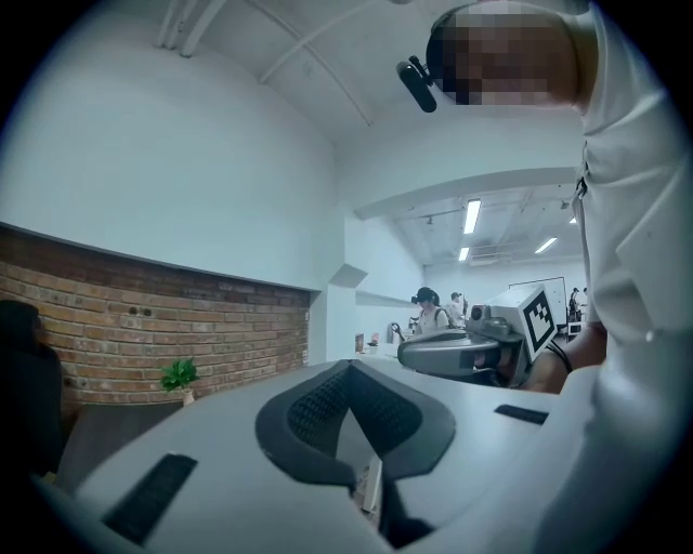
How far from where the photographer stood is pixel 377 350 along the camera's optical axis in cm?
188.6

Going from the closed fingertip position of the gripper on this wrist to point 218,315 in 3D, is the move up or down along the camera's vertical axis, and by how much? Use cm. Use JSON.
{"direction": "down", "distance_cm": 15.4}

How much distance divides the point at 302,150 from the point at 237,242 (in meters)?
1.074

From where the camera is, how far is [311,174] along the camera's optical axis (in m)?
1.299

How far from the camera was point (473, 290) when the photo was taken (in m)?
4.379

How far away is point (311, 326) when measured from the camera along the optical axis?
1.293 meters

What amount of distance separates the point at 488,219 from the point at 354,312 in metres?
3.790

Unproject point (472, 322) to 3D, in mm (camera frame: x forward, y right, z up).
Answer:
(185, 171, -61)

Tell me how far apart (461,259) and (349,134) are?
15.552 feet

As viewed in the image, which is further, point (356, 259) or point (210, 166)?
point (356, 259)

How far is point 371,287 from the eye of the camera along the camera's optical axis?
2019 millimetres

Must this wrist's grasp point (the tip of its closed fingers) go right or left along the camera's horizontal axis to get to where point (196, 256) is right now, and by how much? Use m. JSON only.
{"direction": "left", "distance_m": 0.696}

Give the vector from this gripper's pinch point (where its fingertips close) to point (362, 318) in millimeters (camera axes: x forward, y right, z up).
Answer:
(2027, 205, -494)

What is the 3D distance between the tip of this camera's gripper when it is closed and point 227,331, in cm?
99.3

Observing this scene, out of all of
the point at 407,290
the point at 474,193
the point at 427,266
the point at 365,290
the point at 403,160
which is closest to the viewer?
the point at 474,193

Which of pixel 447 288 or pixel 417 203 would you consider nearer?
pixel 417 203

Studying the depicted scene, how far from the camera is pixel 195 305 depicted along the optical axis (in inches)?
25.82

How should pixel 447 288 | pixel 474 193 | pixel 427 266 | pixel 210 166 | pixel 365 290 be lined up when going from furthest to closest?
pixel 427 266 → pixel 447 288 → pixel 365 290 → pixel 474 193 → pixel 210 166

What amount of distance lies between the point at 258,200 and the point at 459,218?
365.8cm

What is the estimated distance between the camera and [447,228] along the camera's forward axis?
3.350 metres

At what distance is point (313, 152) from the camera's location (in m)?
1.340

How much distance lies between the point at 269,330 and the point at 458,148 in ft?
6.395

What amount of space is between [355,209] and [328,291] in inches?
29.98

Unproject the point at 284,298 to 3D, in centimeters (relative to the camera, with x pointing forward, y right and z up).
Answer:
(114.5, -45.5, -14.8)

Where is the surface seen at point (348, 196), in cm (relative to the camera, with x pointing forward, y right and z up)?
(143.9, 1.7, 77.2)

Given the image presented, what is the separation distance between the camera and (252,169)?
837 millimetres

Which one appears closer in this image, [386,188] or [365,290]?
[386,188]
